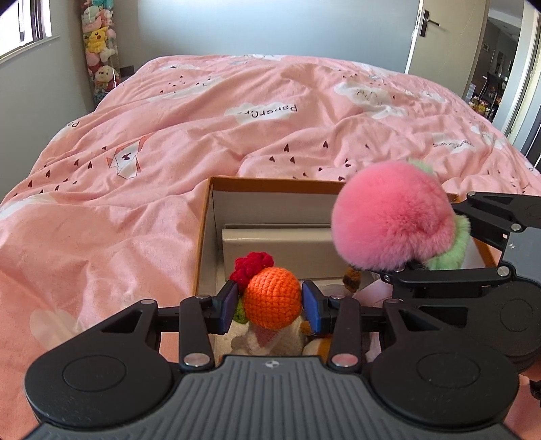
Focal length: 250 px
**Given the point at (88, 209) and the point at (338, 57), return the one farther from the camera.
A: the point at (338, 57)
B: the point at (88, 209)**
A

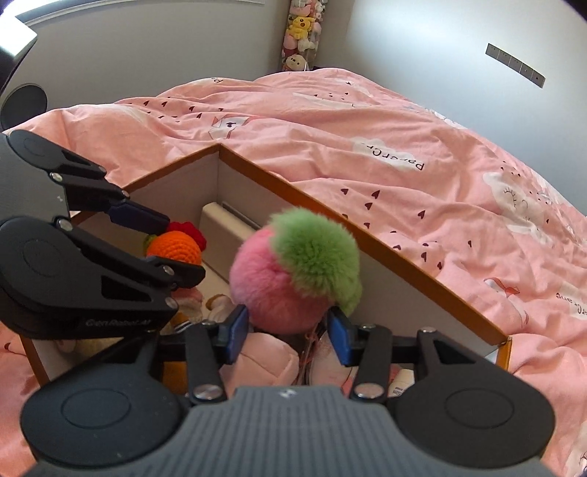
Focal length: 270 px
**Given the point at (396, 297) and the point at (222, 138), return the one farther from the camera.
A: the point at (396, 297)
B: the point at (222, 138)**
B

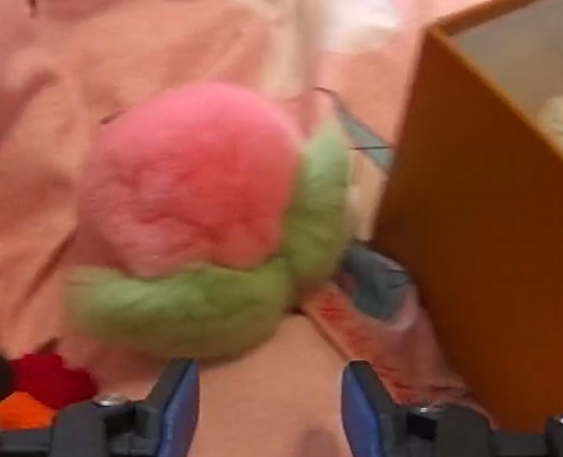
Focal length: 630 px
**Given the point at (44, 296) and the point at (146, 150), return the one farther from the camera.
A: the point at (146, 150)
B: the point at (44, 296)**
B

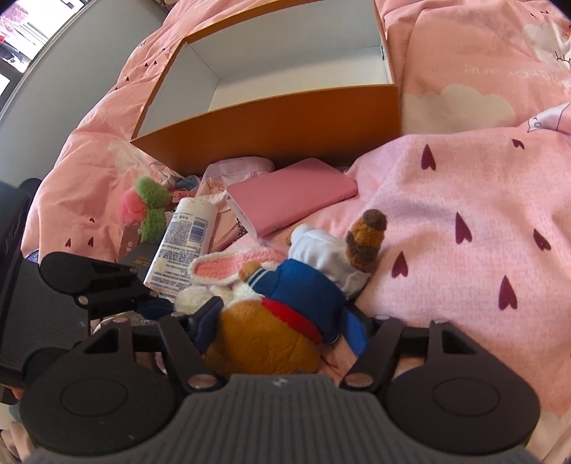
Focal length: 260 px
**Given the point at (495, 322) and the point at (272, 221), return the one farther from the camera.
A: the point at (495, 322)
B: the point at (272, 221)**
B

